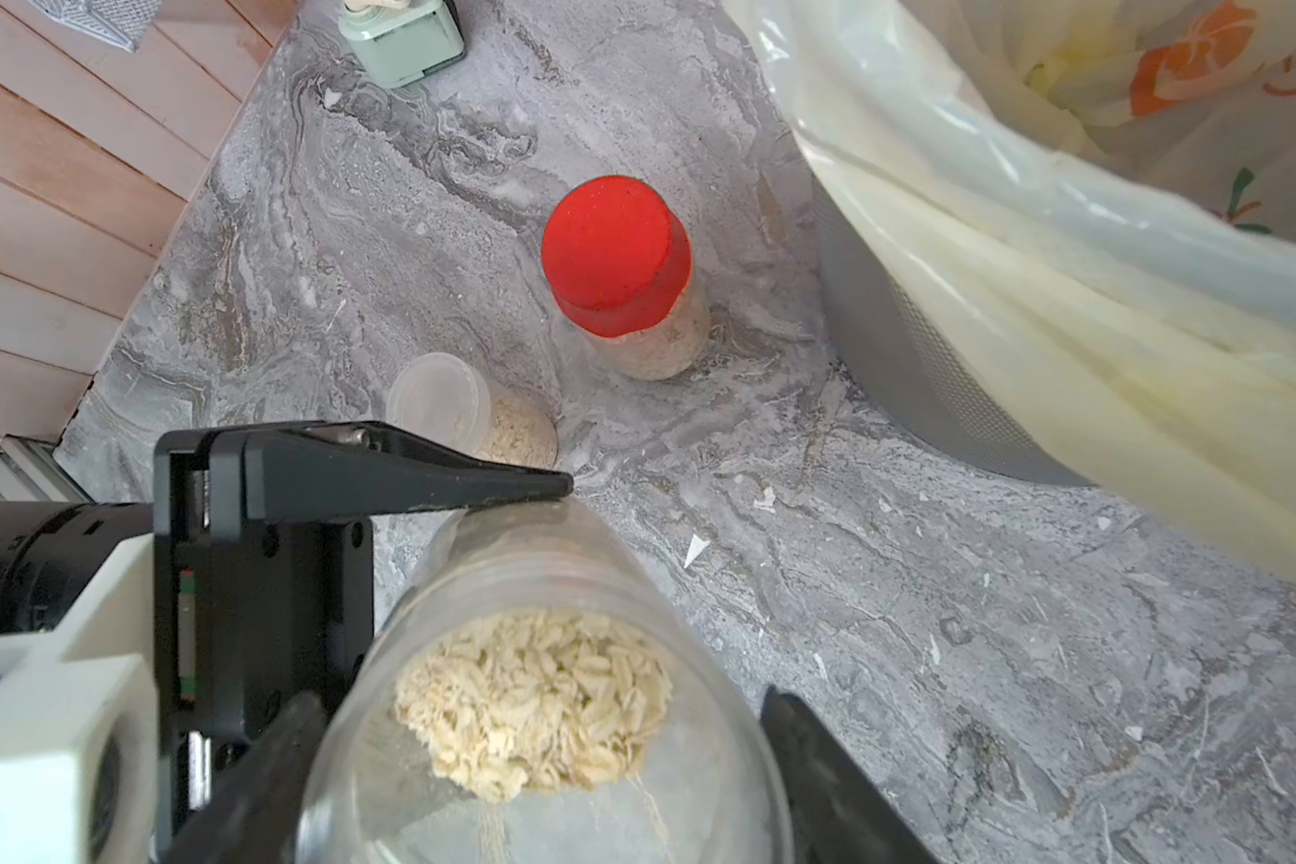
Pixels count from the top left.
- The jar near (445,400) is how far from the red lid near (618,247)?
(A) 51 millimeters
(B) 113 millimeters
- B
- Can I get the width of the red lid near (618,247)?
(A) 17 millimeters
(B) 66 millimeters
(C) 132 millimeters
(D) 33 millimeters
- B
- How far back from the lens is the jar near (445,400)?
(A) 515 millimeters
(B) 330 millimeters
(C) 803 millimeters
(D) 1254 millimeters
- B
